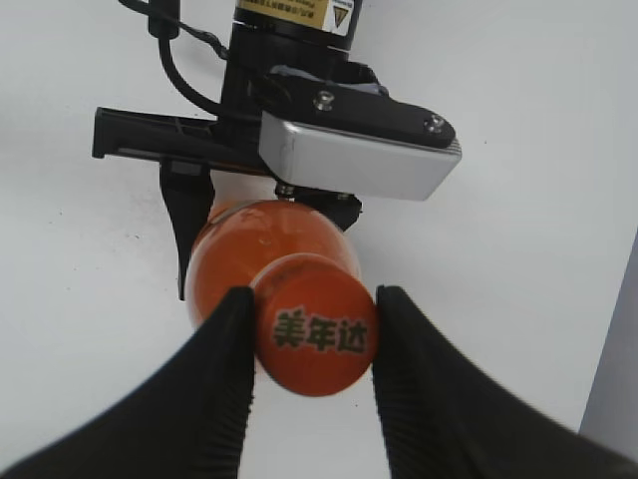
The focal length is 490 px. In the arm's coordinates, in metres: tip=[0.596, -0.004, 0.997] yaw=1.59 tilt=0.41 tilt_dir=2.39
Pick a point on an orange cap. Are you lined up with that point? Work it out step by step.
Orange cap: at (314, 336)
Where the gripper would land: (316, 325)
Error right in the image ≈ -0.005 m
Error up in the image ≈ 0.004 m
Image right, in the arm's axes = (cos(yaw), sin(yaw)) = (cos(1.59), sin(1.59)) = (-0.019, 1.000)
Image up, in the arm's axes = (-sin(yaw), cos(yaw)) = (-1.000, -0.019)
Move = error right * image right + error up * image up = -0.005 * (-0.019, 1.000) + 0.004 * (-1.000, -0.019) = (-0.004, -0.005) m
Goal = tip + move = (0.596, -0.004) + (-0.004, -0.005) = (0.592, -0.009) m
Distance to move = sqrt((-0.004)^2 + (-0.005)^2) = 0.006 m
Lined up (within 0.02 m)? 0.006 < 0.02, so yes
